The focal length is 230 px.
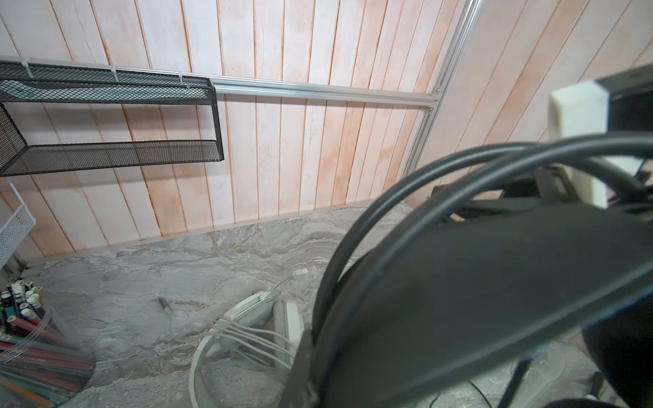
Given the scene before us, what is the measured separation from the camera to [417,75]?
2.504 feet

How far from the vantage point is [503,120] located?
67.6cm

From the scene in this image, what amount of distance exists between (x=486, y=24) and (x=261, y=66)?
0.672 meters

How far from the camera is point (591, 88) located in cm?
13.6

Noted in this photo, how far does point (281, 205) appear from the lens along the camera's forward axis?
79.6 centimetres

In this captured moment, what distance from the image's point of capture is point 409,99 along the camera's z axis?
2.519 ft

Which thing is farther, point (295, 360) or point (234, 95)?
point (234, 95)

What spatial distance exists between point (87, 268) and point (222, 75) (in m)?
0.521

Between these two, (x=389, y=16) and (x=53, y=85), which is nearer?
(x=53, y=85)

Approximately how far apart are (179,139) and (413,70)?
71.8 centimetres

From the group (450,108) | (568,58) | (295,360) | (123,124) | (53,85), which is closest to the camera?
(295,360)

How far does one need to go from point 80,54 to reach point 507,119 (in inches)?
40.04

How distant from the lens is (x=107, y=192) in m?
0.549

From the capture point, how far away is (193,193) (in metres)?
0.642

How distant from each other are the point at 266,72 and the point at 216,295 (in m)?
0.517

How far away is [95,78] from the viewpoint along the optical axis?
1.336 feet

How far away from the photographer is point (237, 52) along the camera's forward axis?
1.717 ft

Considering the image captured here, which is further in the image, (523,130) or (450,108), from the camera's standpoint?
(450,108)

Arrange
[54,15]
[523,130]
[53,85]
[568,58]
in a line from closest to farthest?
[53,85]
[54,15]
[568,58]
[523,130]

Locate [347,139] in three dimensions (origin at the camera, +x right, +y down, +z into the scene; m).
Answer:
(0.095, -0.225, 0.781)

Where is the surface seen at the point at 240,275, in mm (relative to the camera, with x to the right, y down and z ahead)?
(-199, 154, 573)

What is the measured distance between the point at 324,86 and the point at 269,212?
16.09 inches

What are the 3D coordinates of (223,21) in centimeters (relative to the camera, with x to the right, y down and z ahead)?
(-20.3, -37.5, 48.5)
